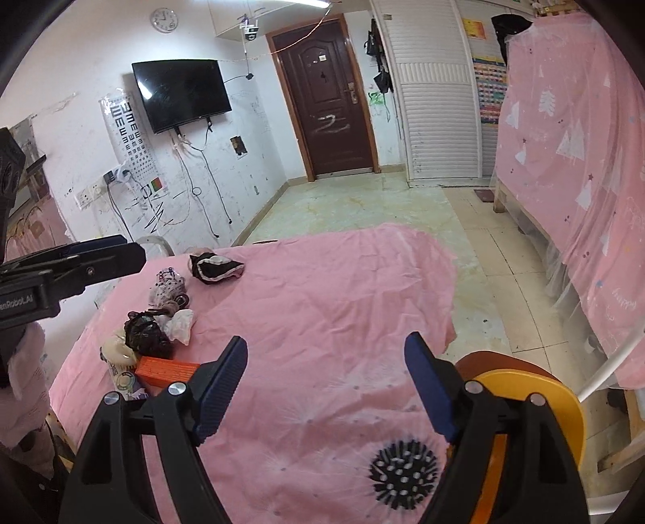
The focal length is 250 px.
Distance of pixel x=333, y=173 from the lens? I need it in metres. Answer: 2.91 metres
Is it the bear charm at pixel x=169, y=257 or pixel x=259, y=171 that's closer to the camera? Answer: not found
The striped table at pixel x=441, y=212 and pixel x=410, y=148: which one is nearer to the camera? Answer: can't see any striped table
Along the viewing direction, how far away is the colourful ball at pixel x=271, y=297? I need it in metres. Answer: not in the image
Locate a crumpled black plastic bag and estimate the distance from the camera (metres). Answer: x=145, y=335, 0.20 metres
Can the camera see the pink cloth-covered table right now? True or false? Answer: true
